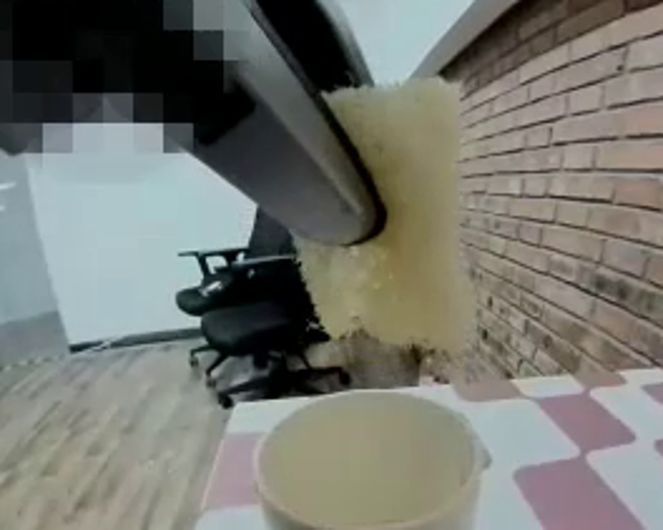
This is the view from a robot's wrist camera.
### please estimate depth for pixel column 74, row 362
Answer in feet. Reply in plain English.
I'd say 8.4 ft.

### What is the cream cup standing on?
A table with a pink and white pattern

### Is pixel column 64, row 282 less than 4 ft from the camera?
no

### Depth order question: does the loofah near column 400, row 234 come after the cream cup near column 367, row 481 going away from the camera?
no

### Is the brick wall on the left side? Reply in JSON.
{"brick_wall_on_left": false, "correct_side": "right"}

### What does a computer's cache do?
It keeps frequently used data close at hand so it can be accessed faster.

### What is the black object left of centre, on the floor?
An office chair

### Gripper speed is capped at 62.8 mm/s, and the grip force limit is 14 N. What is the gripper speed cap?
62.8 mm/s

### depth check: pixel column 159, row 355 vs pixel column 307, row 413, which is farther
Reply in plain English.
It would be pixel column 159, row 355.

